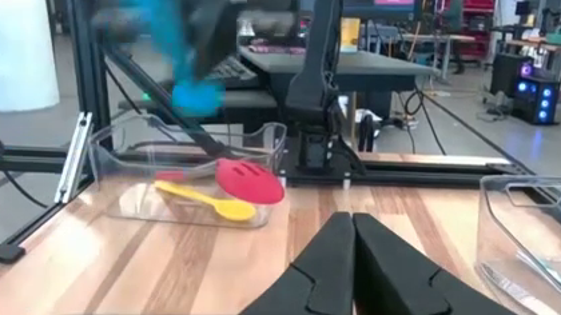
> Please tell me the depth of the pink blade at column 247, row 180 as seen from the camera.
47.8 cm
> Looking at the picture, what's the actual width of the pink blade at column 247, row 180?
4.1 cm
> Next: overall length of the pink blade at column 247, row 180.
7.8 cm
